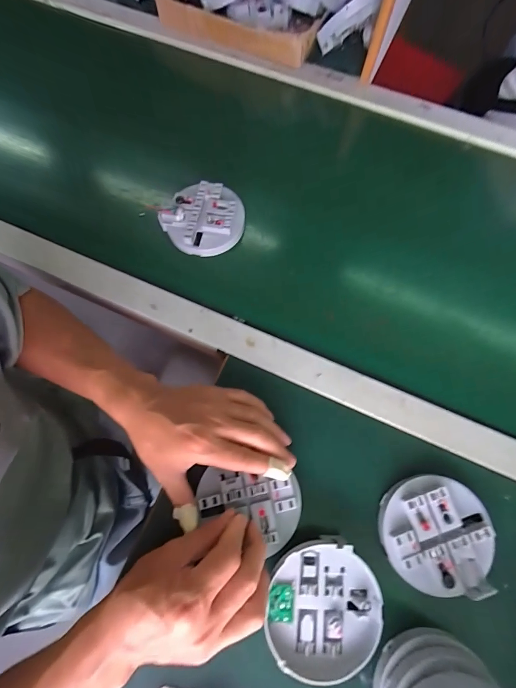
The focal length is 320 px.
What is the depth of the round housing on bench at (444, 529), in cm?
31.4
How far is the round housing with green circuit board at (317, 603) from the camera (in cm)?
29.8
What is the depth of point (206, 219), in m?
0.41
